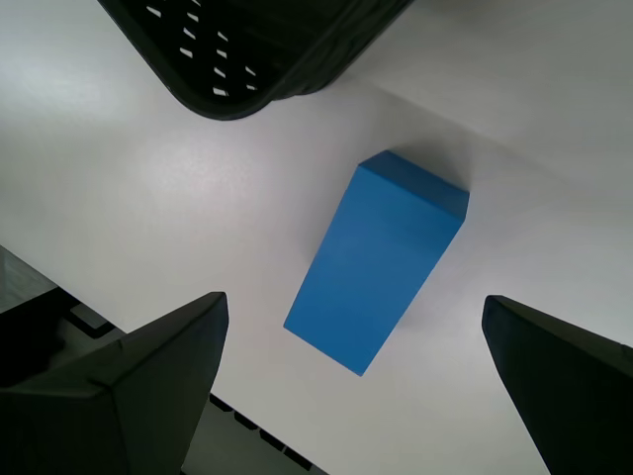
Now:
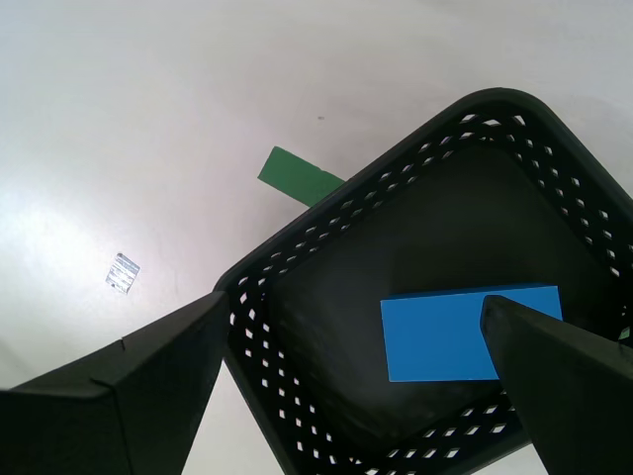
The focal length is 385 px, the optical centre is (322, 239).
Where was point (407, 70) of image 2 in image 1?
out of view
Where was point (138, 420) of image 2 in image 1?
on the gripper
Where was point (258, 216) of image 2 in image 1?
out of view
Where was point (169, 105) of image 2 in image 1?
out of view
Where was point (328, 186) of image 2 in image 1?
out of view
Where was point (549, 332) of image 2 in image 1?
on the gripper
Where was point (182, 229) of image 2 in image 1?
out of view
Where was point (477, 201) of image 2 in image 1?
out of view
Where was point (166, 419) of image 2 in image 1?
on the gripper
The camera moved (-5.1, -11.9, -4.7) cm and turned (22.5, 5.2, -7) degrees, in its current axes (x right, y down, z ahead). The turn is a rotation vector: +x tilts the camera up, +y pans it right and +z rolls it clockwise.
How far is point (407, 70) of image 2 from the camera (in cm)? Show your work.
In image 1: out of view, so can't triangulate
Estimated depth ≈ 23.4 cm
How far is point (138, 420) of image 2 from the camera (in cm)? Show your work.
In image 1: it moves with the camera, so can't triangulate
Estimated depth ≈ 6.4 cm
